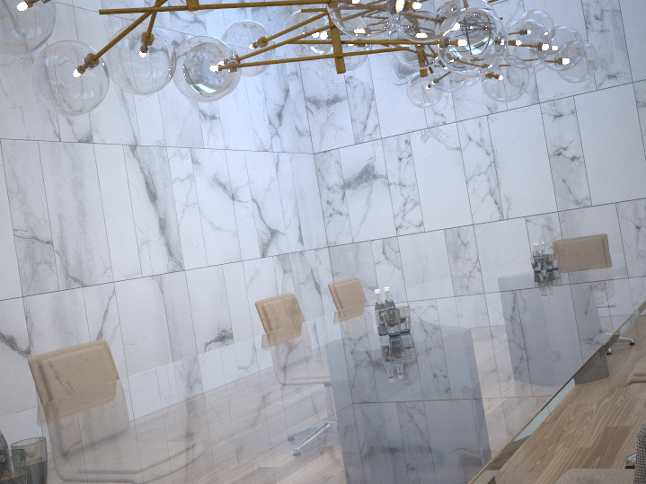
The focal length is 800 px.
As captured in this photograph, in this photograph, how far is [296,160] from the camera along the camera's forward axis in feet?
33.2

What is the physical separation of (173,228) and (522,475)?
4726 millimetres

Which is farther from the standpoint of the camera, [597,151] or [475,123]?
[475,123]

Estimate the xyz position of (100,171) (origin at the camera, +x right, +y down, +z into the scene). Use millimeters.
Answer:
(-1991, -626, 7065)

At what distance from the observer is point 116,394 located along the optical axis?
3.13 meters

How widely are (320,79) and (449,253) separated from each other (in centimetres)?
285

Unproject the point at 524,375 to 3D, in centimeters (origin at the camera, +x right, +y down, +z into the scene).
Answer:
(57, 38, 229)

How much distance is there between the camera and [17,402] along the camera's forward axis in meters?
5.99

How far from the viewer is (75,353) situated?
149 inches

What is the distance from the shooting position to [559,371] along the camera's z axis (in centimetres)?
228

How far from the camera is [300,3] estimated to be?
281cm

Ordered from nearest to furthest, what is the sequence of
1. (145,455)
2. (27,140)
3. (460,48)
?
(145,455)
(460,48)
(27,140)

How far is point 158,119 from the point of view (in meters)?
7.87

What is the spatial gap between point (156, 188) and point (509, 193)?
4122mm

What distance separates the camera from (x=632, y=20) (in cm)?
855

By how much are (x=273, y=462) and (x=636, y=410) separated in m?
3.78

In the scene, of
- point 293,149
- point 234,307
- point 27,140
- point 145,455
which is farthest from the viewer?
point 293,149

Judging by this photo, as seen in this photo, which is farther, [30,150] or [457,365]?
[30,150]

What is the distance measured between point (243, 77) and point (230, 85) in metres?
6.11

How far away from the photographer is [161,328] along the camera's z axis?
749 centimetres

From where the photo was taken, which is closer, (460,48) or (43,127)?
(460,48)

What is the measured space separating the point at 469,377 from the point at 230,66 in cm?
168

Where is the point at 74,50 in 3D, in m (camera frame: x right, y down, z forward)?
(-0.90, -0.70, 2.86)
